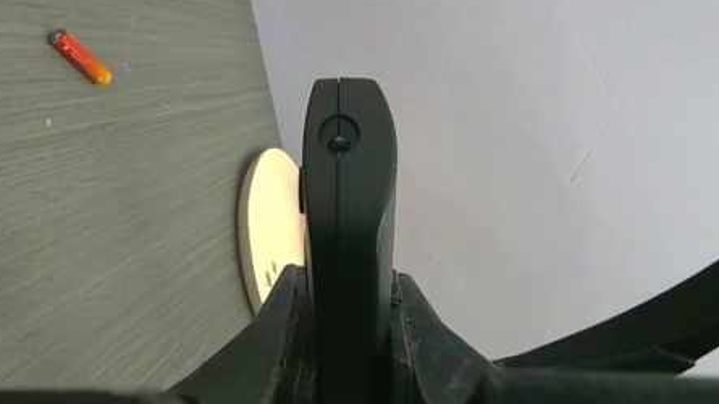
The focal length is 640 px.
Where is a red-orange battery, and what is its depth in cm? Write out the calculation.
Location: (60, 39)
Opposite edges: (52, 31), (107, 83)
Size in pixels = sqrt((107 - 52)**2 + (83 - 31)**2) = 76 px
Physical size ~ 4.3 cm
Depth = focal length * physical size / size in pixels = 640 * 4.3 / 76 = 36.2 cm
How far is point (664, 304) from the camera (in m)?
0.216
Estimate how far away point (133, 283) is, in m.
0.385
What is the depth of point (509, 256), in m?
0.737
